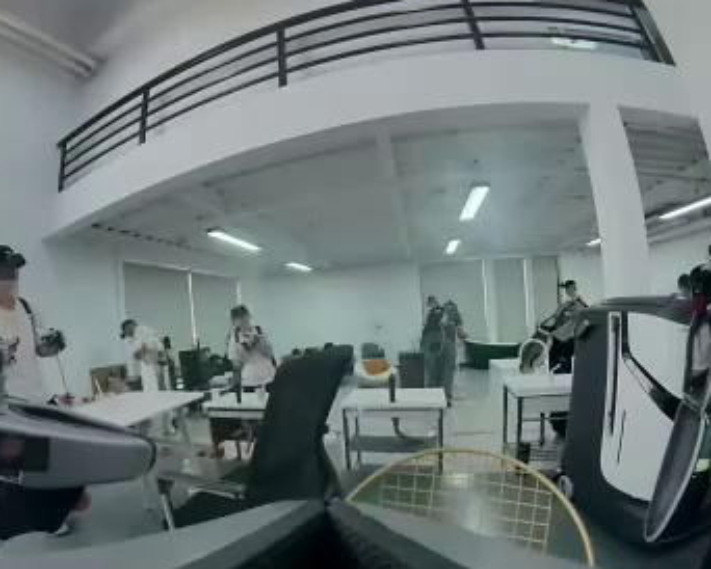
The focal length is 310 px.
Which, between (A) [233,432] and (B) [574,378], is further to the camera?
(A) [233,432]

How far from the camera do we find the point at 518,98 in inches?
70.85

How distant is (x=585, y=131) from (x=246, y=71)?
8.479 feet

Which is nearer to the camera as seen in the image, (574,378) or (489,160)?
(574,378)

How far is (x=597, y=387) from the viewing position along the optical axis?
1.247 metres

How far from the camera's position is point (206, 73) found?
98.82 inches

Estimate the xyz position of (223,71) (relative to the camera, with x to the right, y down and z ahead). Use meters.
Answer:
(-1.103, -1.935, 2.481)

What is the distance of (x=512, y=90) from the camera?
1.806 m

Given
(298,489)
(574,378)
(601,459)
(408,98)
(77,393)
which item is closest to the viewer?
(298,489)

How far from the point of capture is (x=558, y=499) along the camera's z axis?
127.2cm

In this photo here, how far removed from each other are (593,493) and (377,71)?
268.8 cm

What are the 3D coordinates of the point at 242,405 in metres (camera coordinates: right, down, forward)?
(-0.790, 0.832, 1.980)

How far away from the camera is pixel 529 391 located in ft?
6.314

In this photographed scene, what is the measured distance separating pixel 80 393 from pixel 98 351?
0.616 meters

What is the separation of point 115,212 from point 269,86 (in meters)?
1.974

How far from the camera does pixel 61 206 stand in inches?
107.10

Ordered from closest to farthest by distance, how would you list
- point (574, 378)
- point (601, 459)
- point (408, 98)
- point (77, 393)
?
point (601, 459) → point (574, 378) → point (408, 98) → point (77, 393)

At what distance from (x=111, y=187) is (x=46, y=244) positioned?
1415 millimetres

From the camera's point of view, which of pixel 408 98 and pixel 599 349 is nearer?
pixel 599 349

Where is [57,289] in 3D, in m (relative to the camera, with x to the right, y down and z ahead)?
(-3.566, -0.110, 2.889)

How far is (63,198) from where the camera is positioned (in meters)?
2.712

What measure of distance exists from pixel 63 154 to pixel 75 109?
616 mm

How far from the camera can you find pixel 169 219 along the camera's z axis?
3.812m
